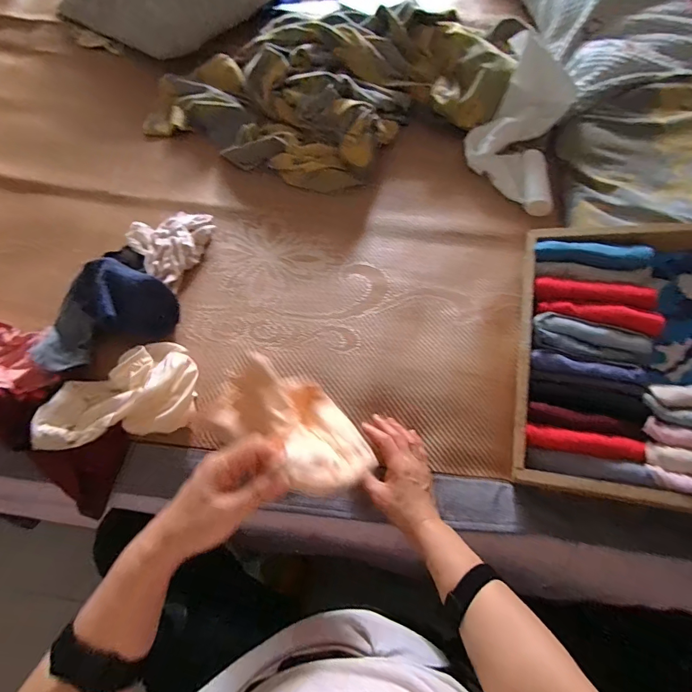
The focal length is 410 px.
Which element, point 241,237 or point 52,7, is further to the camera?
point 52,7

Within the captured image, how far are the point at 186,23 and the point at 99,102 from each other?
0.277 meters

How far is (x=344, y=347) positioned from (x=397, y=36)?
2.217 feet

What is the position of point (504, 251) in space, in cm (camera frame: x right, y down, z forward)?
(28.2, -16.8, 72.2)

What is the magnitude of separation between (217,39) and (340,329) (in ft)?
2.786

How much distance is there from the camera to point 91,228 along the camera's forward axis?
77.5 cm

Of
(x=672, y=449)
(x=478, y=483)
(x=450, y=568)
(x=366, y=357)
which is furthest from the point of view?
(x=366, y=357)

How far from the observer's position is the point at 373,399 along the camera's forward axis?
1.941 feet

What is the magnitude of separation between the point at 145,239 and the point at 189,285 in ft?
0.310

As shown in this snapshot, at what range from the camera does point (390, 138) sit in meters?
0.794

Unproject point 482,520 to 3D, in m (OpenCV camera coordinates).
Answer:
(0.177, 0.225, 0.524)

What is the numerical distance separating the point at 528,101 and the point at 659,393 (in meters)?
0.612

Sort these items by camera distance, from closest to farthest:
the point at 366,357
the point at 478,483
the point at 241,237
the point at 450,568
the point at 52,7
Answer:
1. the point at 450,568
2. the point at 478,483
3. the point at 366,357
4. the point at 241,237
5. the point at 52,7

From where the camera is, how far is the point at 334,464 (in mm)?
449

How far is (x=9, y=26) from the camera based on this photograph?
95.7 centimetres

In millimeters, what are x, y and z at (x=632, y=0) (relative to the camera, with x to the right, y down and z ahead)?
(613, -739, 867)

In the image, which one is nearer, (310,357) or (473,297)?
(310,357)

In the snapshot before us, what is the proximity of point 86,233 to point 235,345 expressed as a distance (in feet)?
1.377

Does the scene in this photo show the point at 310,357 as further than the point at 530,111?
No

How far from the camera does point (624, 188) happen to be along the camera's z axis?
0.698m

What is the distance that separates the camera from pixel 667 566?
532 millimetres

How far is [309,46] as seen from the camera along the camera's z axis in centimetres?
79.4

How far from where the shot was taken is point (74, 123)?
0.916 meters
